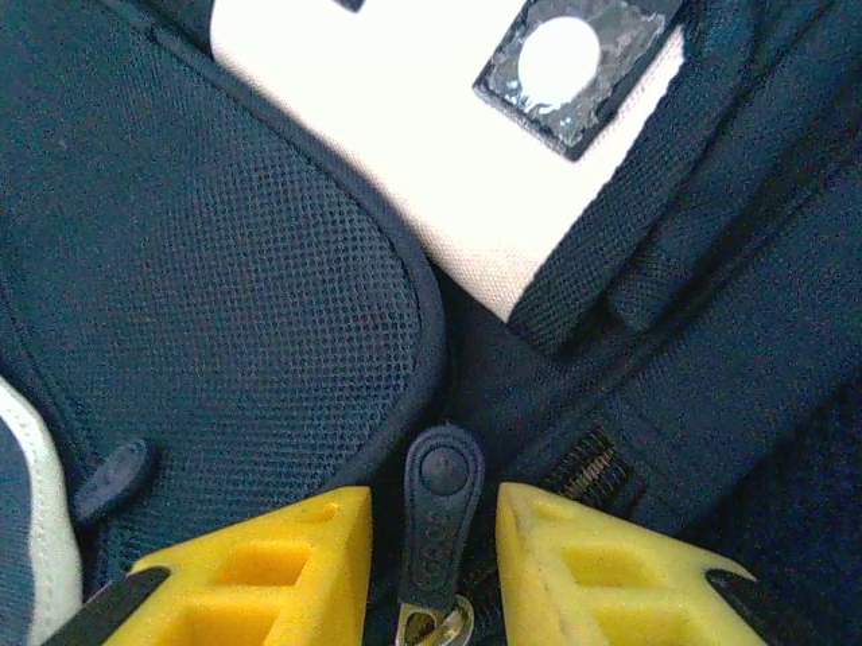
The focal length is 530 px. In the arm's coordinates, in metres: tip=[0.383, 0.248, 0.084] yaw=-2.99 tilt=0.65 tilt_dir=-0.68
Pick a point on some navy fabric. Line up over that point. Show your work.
Navy fabric: pixel (220, 299)
Spot straight below the gripper: (436, 512)
Offset right in the picture ≈ -0.056 m
Offset up in the picture ≈ 0.039 m
Picture right, in the arm's axes = (cos(yaw), sin(yaw)) = (cos(-2.99), sin(-2.99)) = (-0.989, -0.151)
Picture up, in the arm's axes = (-sin(yaw), cos(yaw)) = (0.151, -0.989)
Move = offset right × picture right + offset up × picture up = -0.056 × (-0.989, -0.151) + 0.039 × (0.151, -0.989) = (0.061, -0.030) m
Target = tip + move = (0.383, 0.248) + (0.061, -0.030) = (0.444, 0.218) m
Length of the move = √(0.061² + (-0.030)²) = 0.068 m
Lined up already (within 0.02 m)? 0.068 ≥ 0.02, so no
